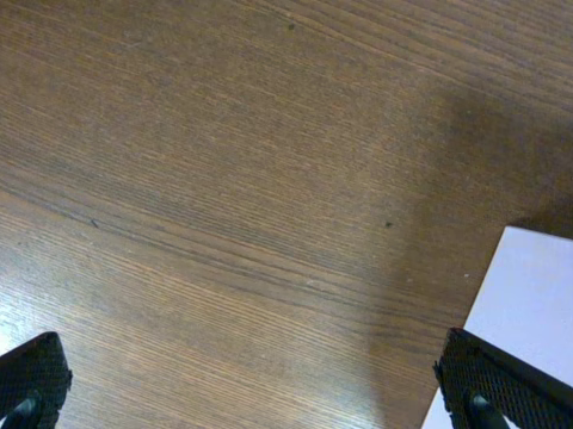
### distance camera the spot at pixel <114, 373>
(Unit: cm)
25.7

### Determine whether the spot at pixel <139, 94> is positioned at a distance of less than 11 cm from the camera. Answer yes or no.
no

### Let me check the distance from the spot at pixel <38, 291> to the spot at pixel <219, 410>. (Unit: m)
0.148

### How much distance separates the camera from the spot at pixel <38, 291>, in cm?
25.0

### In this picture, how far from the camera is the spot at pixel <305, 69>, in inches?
9.5

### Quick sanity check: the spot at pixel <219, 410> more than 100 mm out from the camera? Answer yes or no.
yes

